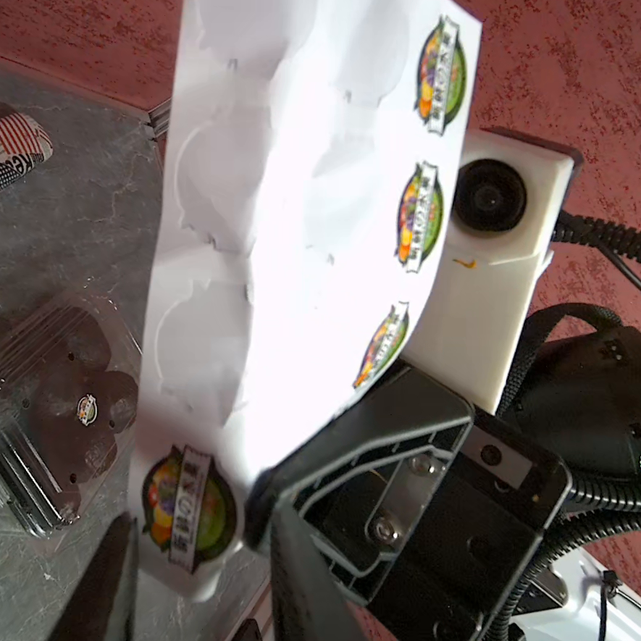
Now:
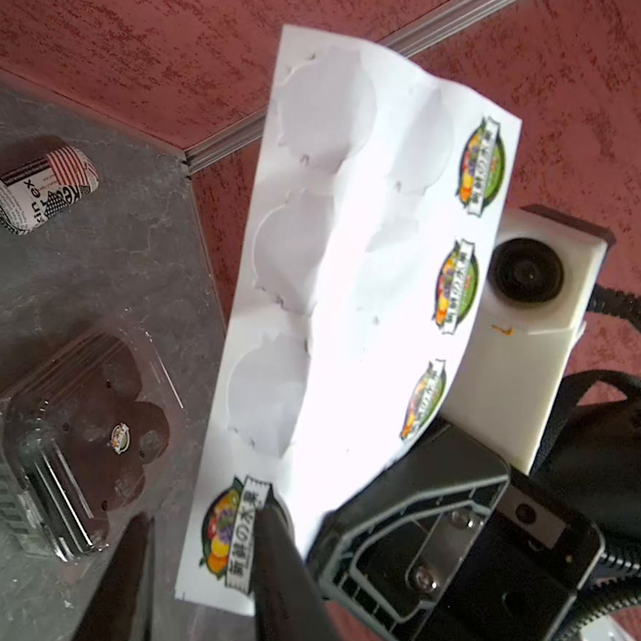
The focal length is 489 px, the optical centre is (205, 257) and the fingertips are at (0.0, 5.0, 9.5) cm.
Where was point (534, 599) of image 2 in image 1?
[499, 542]
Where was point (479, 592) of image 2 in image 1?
[442, 539]
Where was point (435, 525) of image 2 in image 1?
[395, 473]
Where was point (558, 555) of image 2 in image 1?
[524, 495]
